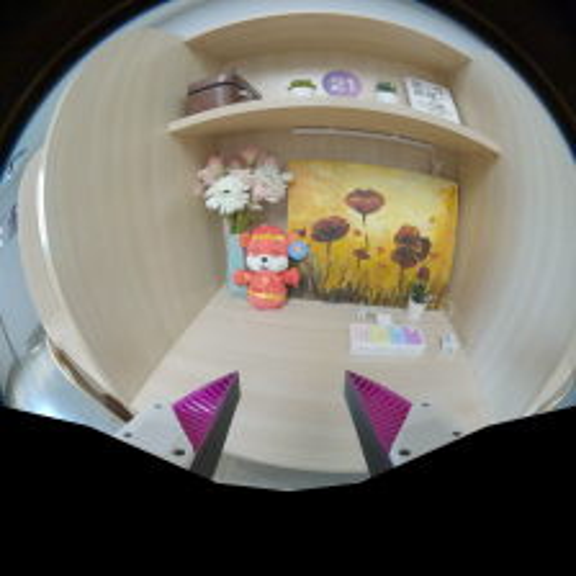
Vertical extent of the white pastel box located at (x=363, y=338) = 4 cm
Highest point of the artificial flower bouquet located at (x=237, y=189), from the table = 41 cm
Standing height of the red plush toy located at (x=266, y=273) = 21 cm
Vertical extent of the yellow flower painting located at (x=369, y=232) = 38 cm
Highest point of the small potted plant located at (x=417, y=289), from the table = 10 cm
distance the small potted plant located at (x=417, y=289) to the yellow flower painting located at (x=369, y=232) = 21 cm
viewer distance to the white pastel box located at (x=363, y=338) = 47 cm
